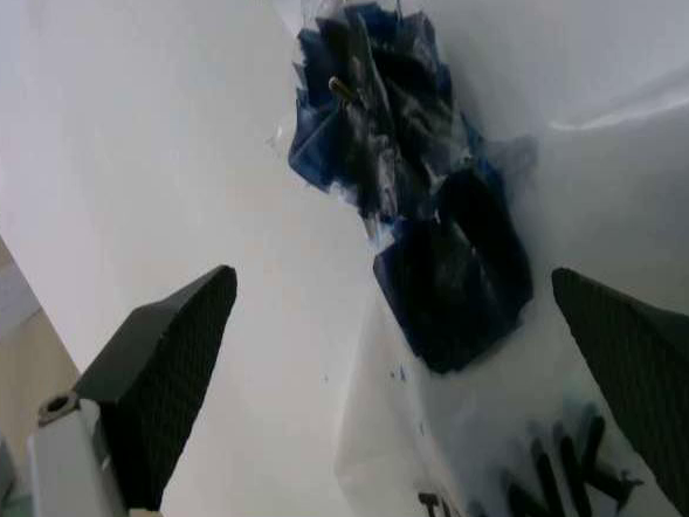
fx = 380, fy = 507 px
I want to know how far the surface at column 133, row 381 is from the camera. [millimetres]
Around 75 mm
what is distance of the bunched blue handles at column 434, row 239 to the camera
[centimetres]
Around 13.4 cm
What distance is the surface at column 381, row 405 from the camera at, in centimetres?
Around 19.0 cm
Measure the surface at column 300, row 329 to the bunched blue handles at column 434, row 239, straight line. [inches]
Around 5.0 in
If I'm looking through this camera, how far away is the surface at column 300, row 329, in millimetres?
Around 240 mm
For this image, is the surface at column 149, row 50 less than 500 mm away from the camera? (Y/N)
Y
